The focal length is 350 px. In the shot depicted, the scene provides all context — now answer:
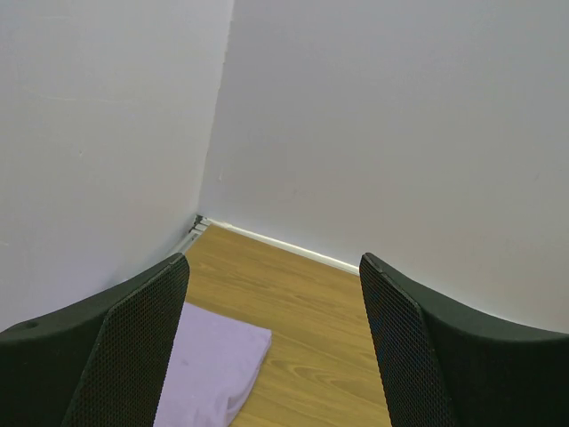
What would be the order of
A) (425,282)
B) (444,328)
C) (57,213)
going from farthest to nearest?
(425,282)
(57,213)
(444,328)

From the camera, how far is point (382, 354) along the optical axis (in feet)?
0.39

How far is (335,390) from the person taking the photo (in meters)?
0.50

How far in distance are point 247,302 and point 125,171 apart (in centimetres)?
29.4

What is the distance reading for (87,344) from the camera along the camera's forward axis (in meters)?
0.08

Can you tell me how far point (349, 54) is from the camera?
2.112ft

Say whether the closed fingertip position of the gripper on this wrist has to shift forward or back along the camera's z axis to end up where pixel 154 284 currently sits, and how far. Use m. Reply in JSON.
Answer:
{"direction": "back", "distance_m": 0.036}

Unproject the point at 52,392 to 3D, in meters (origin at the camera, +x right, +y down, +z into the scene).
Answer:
(-0.045, 0.033, 0.066)

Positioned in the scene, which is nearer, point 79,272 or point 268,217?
point 79,272

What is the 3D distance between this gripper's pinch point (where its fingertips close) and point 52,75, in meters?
0.29

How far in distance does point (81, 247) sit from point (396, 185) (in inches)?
22.82

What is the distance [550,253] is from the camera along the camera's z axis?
726 mm

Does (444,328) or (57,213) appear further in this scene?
(57,213)

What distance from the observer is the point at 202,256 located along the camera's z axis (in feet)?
2.25

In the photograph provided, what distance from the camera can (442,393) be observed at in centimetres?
7.3

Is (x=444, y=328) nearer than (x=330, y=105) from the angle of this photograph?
Yes

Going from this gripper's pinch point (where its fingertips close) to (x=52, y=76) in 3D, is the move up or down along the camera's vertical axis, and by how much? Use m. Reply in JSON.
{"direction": "up", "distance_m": 0.142}

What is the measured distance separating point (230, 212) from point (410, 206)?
0.41 metres

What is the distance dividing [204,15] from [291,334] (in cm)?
52.7

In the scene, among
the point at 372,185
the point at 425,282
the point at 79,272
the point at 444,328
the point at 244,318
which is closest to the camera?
the point at 444,328

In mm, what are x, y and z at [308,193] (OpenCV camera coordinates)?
(47, -54, 772)

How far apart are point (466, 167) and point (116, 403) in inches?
28.97

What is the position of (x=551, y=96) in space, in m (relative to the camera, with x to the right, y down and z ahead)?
(0.471, -0.215, 0.612)

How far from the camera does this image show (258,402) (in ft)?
1.48

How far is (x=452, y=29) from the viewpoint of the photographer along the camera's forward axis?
1.963ft

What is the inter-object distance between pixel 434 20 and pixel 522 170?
1.080 feet

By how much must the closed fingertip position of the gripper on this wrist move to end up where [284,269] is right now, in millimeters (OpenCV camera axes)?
(1, 90, 575)
